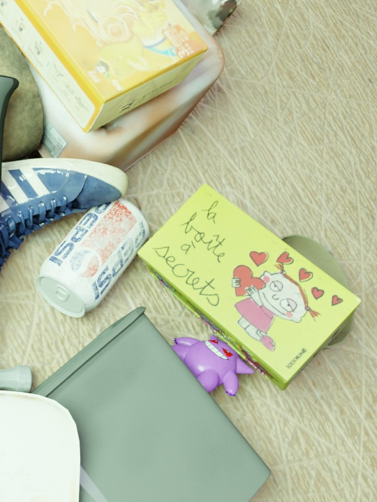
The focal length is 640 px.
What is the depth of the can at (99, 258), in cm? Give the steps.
Edge pixels: (136, 207), (52, 305)
True size ≈ 15.0 cm
Size in the image = √((136 - 52)² + (305 - 207)²) = 129 px
Depth = focal length · true size / size in the image = 640 · 15.0 / 129 = 74.4 cm
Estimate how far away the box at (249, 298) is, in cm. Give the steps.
Edge pixels: (171, 216), (324, 347)
True size ≈ 22.9 cm
Size in the image = √((324 - 171)² + (347 - 216)²) = 201 px
Depth = focal length · true size / size in the image = 640 · 22.9 / 201 = 72.9 cm
